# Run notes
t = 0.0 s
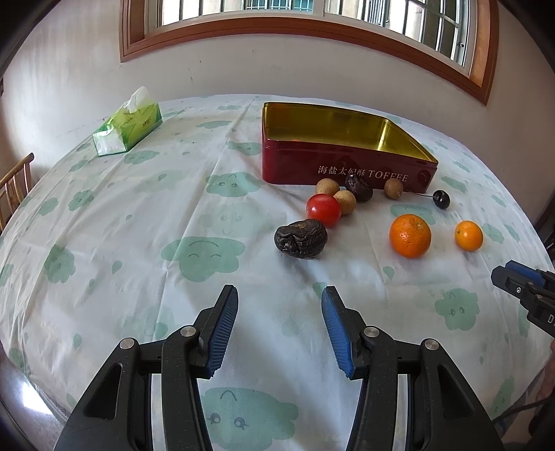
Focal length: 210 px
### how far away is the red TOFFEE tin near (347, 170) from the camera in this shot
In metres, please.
Around 0.222 m

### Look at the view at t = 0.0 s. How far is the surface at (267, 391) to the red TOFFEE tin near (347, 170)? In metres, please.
Around 0.220 m

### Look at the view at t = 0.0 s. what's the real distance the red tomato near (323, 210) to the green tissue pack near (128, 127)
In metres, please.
Around 0.361 m

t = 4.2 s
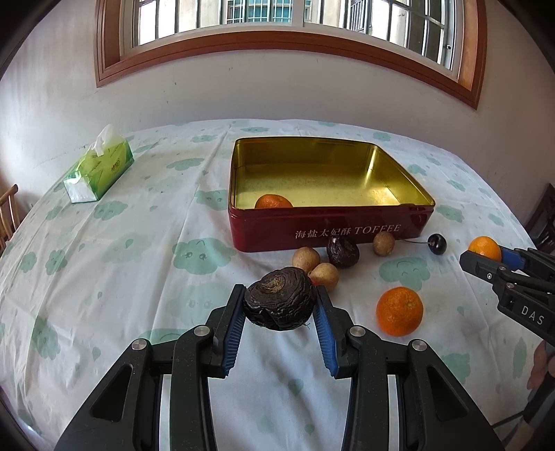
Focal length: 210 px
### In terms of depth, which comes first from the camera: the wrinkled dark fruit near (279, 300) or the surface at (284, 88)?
The wrinkled dark fruit near (279, 300)

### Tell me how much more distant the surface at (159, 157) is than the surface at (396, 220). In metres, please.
Around 0.156 m

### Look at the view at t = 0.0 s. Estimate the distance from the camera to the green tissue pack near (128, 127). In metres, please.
Around 0.272 m

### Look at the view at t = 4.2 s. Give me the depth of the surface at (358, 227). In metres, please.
Around 0.203 m

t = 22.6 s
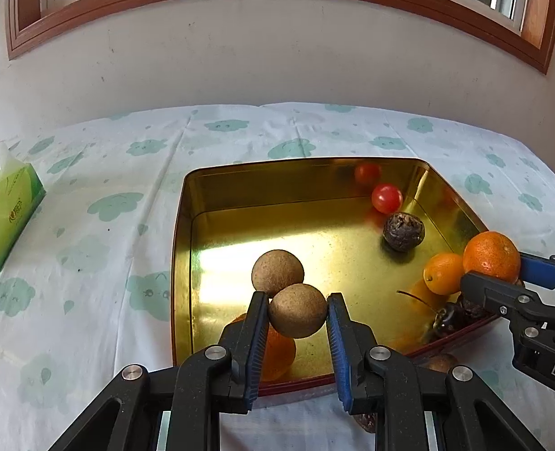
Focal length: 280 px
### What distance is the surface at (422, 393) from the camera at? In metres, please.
Around 0.059 m

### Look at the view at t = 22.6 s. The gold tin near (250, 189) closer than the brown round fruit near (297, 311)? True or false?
False

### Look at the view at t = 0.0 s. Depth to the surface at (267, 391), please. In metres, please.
Around 0.100 m

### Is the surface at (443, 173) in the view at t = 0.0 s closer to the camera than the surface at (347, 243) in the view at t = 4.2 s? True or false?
False

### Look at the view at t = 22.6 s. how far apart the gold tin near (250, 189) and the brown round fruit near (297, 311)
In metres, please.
Around 0.158 m

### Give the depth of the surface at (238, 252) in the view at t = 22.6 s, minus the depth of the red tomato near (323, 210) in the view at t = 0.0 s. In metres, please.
0.049 m

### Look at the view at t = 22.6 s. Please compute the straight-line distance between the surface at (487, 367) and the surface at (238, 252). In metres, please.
Around 0.223 m

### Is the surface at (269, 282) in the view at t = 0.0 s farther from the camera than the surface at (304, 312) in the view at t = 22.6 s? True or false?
True

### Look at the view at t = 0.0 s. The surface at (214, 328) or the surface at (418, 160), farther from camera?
The surface at (418, 160)

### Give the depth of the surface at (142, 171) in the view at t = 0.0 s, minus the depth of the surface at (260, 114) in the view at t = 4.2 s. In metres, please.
-0.377 m

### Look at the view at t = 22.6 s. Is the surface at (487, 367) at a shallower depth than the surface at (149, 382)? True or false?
False

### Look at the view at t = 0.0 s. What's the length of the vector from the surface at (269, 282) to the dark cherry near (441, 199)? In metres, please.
Around 0.246 m

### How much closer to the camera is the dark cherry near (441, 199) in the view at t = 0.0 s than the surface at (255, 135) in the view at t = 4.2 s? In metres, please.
0.216 m

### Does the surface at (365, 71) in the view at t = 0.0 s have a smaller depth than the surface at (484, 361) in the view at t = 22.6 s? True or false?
False

